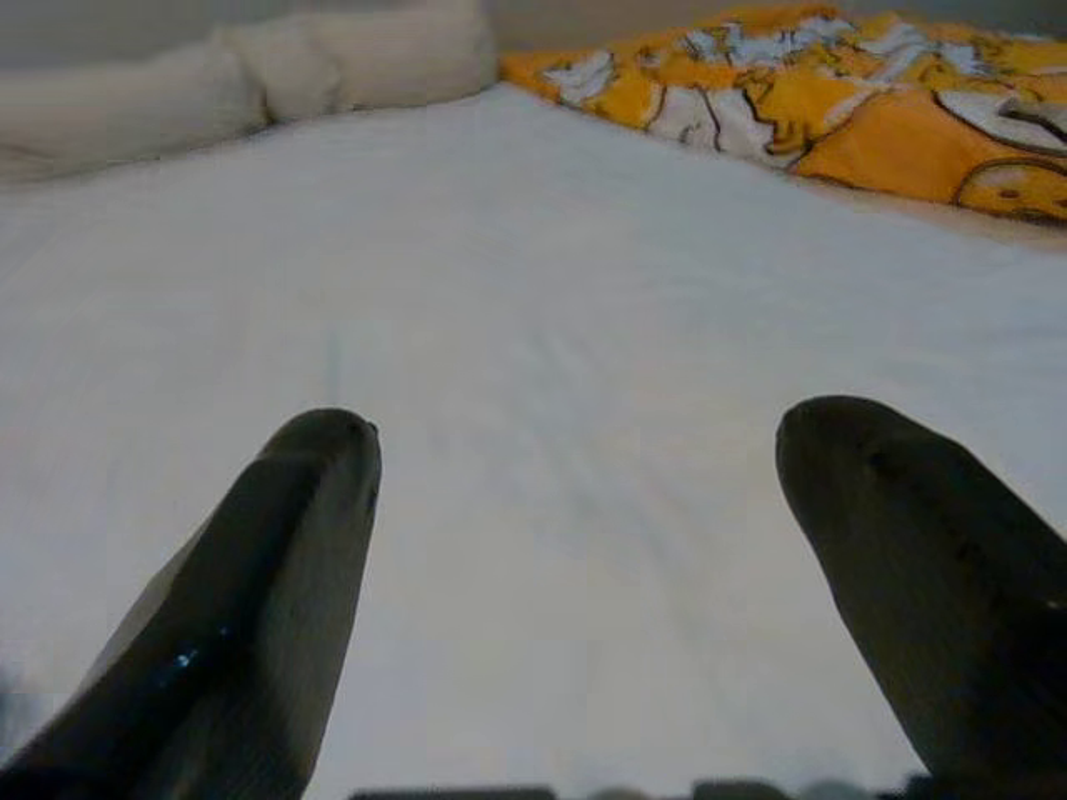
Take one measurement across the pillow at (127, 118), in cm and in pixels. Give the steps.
True span ~ 13.1 cm
Edges: (118, 64), (135, 159)
Span in the image = sqrt((135 - 118)**2 + (159 - 64)**2) = 97 px
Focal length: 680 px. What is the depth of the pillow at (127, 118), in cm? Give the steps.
Depth = focal length * true span / span in the image = 680 * 13.1 / 97 = 91.8 cm
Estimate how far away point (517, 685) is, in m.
0.272
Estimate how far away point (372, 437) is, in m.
0.102
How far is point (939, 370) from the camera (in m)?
0.400
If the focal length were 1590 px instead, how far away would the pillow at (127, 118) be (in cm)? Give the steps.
Depth = focal length * true span / span in the image = 1590 * 13.1 / 97 = 214.7 cm
